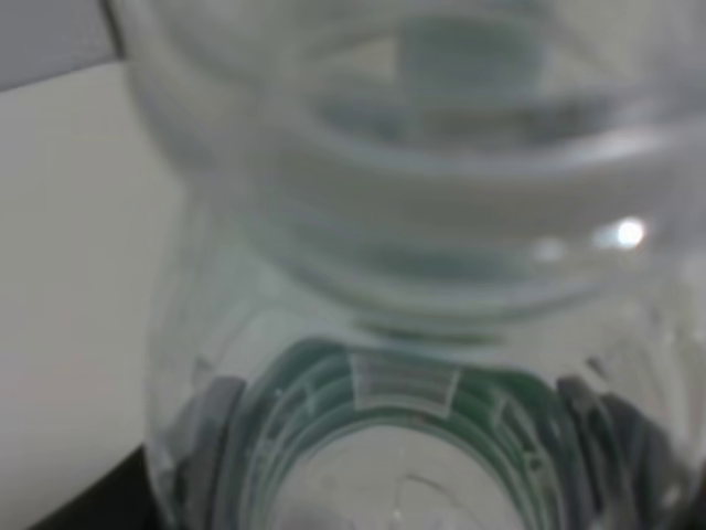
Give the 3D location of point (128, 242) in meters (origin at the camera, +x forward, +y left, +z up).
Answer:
(0.204, 0.070, 0.008)

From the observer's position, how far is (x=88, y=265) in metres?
0.198

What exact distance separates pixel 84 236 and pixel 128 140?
45 mm

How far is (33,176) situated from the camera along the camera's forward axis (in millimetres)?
220

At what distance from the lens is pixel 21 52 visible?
0.267 meters

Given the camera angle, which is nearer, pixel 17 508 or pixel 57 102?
pixel 17 508

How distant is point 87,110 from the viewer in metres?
0.241

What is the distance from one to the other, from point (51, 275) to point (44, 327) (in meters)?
0.019

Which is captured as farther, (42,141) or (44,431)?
(42,141)

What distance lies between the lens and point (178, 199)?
222 mm

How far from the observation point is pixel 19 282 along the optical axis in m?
0.193

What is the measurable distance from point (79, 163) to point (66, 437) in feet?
0.329

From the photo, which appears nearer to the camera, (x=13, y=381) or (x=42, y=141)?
(x=13, y=381)

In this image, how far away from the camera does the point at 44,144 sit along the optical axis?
23.0 centimetres

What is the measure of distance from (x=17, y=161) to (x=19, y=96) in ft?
0.109

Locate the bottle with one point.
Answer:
[408, 243]

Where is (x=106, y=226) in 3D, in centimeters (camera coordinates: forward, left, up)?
(20.8, 7.8, 1.3)

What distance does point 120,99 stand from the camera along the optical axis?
247mm
